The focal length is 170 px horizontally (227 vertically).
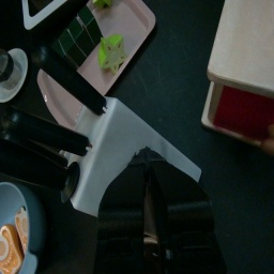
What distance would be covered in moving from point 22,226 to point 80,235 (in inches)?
3.96

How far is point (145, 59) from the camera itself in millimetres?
302

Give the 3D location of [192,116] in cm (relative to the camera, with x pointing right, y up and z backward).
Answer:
(8.4, 2.4, -25.5)

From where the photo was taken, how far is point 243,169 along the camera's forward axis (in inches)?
8.66

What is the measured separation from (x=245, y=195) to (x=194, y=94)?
0.414ft

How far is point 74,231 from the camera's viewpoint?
0.912 ft

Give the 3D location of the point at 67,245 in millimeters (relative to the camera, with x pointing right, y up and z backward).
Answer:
(-116, -135, -277)

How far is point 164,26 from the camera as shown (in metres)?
0.306

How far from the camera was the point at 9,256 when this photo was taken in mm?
282

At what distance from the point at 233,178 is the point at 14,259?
358 millimetres

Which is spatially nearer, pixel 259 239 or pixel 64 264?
pixel 259 239

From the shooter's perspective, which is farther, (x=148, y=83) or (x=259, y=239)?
(x=148, y=83)

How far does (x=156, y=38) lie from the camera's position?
304 mm

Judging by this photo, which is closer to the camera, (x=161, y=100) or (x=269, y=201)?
(x=269, y=201)

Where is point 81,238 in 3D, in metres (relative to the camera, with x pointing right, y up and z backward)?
(-0.089, -0.123, -0.272)

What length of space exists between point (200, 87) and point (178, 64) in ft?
0.159

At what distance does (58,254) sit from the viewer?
0.913 feet

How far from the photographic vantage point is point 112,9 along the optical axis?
0.339 m

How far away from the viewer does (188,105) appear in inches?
10.23

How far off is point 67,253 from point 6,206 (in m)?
0.143

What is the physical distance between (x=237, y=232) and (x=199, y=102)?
0.464 feet
